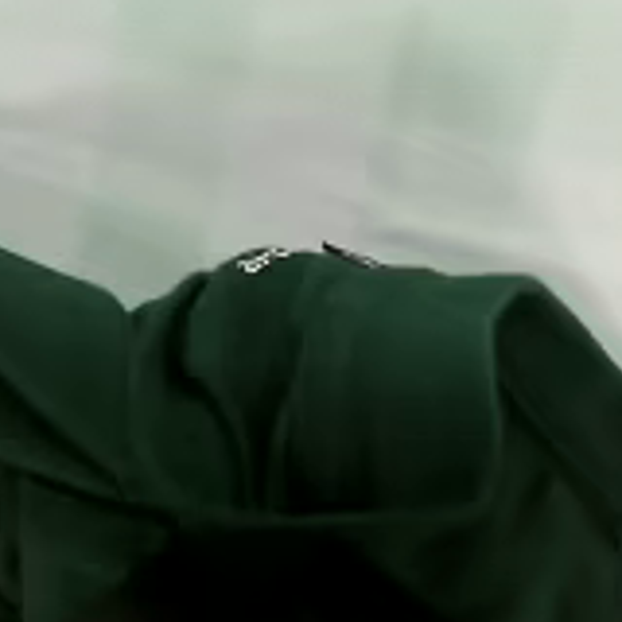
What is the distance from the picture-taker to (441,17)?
0.243 meters

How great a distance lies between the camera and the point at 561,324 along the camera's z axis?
0.798 feet

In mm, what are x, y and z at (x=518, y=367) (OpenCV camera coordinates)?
(55, 15, 242)

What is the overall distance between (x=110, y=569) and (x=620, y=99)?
19.1 centimetres

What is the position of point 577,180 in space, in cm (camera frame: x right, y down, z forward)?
(6.9, -3.4, 24.2)

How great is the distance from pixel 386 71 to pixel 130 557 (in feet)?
0.514

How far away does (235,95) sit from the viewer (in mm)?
261

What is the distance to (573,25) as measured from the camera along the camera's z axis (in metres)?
0.236

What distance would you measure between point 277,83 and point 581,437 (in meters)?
0.129

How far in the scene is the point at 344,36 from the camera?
250mm

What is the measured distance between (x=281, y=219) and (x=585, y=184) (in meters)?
0.083

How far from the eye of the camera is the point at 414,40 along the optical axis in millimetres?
246

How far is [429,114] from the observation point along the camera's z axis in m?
0.248

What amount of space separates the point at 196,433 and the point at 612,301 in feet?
0.390

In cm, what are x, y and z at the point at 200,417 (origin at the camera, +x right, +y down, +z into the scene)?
(-3.2, 3.1, 25.2)

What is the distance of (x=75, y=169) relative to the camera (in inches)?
10.89

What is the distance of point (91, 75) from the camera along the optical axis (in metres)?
0.271

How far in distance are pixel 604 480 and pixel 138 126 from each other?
167 millimetres
